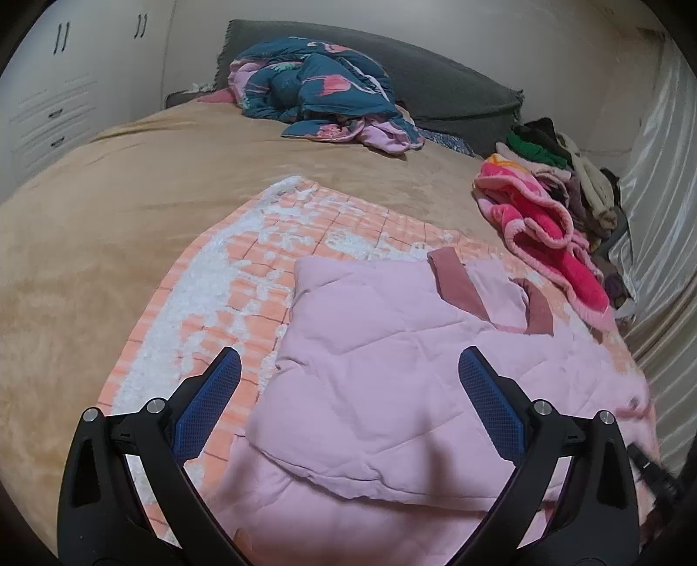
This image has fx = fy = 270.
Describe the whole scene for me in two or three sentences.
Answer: This is a bedroom with a large bed covered in a tan sheet, and a pale pink piece of clothing lies on an orange and white checked cloth near the camera. A crumpled teal patterned quilt sits near the headboard, and a heap of mixed clothes is piled on the right side of the bed. Black gripper jaws with blue pads reach in from the bottom of the view.
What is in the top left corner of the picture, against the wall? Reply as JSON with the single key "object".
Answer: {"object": "white cabinet with drawers"}
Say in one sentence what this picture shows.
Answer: A gripper's two open jaws are held over a pale pink garment laid out on a bed, with more bedding and clothes piled further back.
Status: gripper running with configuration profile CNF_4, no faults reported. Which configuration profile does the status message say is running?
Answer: The gripper is running configuration profile CNF_4.
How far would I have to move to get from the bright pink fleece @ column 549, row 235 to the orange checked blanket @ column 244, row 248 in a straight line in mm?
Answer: around 654 millimeters
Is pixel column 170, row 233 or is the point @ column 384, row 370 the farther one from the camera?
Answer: pixel column 170, row 233
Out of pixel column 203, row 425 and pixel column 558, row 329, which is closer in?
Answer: pixel column 203, row 425
